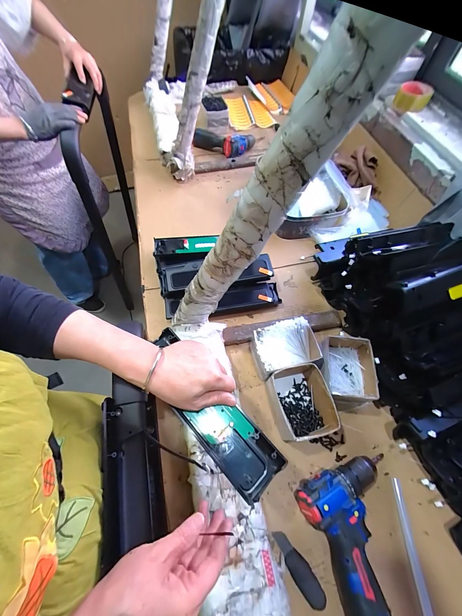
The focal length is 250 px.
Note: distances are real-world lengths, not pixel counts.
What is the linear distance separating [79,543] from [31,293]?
274 millimetres

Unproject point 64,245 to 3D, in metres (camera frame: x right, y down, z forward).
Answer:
(-0.720, -0.273, 1.082)

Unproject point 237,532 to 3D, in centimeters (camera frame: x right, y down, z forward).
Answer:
(1.0, 33.5, 37.3)

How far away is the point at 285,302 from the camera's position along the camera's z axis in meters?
0.625

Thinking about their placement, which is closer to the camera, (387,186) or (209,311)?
(209,311)

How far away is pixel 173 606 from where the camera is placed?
203 mm

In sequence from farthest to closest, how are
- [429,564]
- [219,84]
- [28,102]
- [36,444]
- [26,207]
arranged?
[219,84], [26,207], [28,102], [429,564], [36,444]

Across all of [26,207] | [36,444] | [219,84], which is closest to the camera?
[36,444]

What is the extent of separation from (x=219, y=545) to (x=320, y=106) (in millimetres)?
416

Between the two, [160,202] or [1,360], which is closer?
[1,360]

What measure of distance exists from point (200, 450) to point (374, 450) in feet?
1.081

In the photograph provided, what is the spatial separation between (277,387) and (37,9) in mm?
1394

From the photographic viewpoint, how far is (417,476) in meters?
0.455

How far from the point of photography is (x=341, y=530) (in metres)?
0.382

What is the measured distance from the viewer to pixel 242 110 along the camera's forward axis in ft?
3.563

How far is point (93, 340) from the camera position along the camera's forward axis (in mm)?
300

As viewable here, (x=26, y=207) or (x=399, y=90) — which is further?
(x=26, y=207)

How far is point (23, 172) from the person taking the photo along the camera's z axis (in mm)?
846

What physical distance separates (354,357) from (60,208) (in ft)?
3.851

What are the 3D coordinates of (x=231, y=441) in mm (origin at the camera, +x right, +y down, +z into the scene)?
(0, 179, 335)

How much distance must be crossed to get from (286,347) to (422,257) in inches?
12.97

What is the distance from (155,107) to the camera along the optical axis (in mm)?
1011

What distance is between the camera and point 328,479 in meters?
0.409
